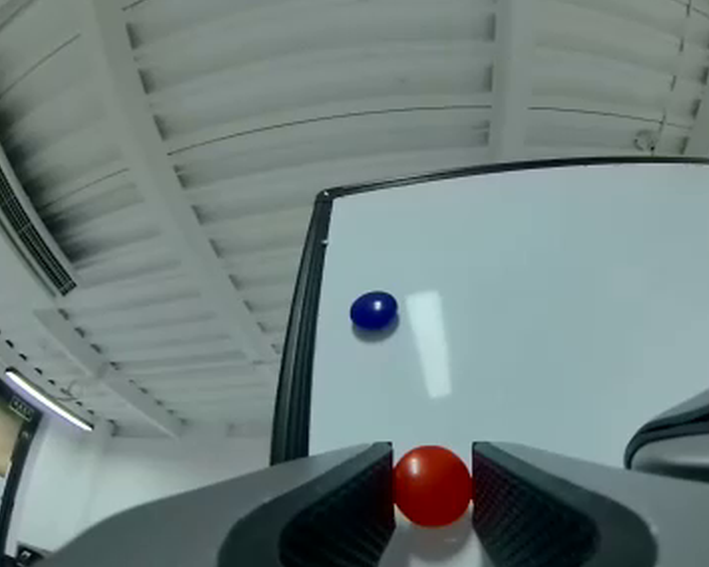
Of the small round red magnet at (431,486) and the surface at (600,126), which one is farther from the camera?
the surface at (600,126)
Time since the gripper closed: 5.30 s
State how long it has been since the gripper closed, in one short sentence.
It has been 5.30 s since the gripper closed.
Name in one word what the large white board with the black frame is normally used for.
Writing
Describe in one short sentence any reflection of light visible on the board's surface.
A bright, elongated streak of light is reflected on the board's glossy surface.
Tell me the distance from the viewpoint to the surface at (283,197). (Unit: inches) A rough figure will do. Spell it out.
sixty-two inches
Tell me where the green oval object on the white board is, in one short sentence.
The oval object on the board is blue, not green, and it is near the board's left edge.
